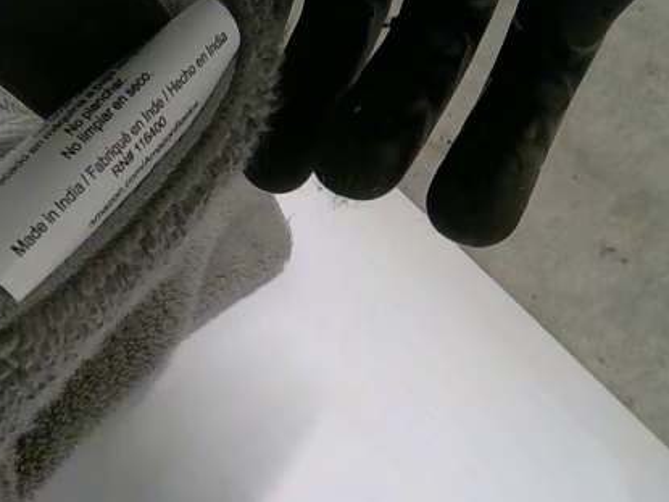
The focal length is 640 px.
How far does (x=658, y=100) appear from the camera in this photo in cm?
64.9

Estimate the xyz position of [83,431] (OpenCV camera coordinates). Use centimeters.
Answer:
(-8.3, 5.9, 20.2)

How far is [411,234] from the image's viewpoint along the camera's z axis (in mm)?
645

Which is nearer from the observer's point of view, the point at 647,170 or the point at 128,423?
the point at 128,423

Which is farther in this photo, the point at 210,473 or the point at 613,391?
the point at 613,391

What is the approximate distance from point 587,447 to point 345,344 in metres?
0.266

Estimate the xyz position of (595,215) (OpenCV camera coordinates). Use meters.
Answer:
(0.271, -0.037, 0.687)

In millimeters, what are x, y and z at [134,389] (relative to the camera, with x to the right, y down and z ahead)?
(-75, 52, 233)

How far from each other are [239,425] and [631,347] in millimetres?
566

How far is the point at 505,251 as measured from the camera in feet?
2.374

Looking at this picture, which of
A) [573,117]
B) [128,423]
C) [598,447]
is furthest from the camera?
[573,117]

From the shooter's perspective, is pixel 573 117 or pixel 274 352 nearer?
pixel 274 352

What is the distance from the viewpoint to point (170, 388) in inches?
9.71

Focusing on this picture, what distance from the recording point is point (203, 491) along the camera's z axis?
0.218m

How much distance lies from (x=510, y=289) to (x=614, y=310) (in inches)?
4.21

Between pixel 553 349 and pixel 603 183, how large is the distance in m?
0.180

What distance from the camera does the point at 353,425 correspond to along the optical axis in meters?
0.311

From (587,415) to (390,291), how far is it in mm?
242

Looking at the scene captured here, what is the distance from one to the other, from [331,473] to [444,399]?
14.8 cm

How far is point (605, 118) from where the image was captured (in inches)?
26.26

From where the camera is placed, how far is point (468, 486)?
1.119 ft

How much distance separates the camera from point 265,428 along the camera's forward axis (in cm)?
26.6

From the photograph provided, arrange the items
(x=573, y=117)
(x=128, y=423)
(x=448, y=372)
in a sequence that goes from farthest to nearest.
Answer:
(x=573, y=117)
(x=448, y=372)
(x=128, y=423)
